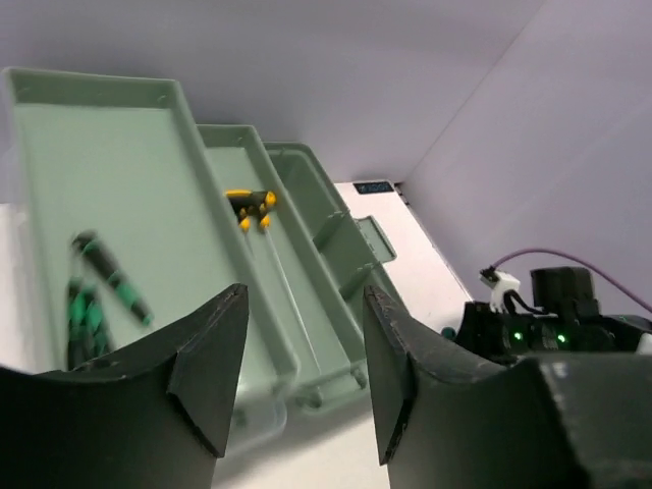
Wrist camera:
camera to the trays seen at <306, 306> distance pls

48.6 centimeters.

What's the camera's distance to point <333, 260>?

68.1 centimeters.

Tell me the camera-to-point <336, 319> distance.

47.4 centimeters.

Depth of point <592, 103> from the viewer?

64.0 centimeters.

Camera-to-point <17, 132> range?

36.3 centimeters.

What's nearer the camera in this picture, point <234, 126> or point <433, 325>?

Point <234, 126>.

